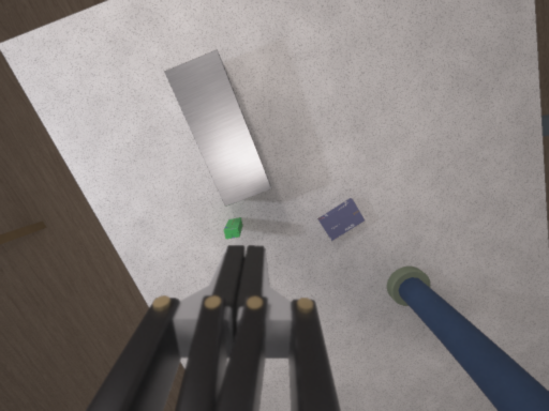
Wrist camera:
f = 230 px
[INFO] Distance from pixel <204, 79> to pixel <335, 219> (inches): 13.2
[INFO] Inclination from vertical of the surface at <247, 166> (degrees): 90
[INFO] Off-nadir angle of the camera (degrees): 14
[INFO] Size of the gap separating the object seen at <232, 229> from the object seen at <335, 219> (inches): 6.0
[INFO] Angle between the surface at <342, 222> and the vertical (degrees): 90
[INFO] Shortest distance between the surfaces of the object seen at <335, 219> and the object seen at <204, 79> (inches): 4.7
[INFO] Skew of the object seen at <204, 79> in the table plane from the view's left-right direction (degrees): 69
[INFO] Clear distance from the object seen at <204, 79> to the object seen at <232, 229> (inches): 1.5
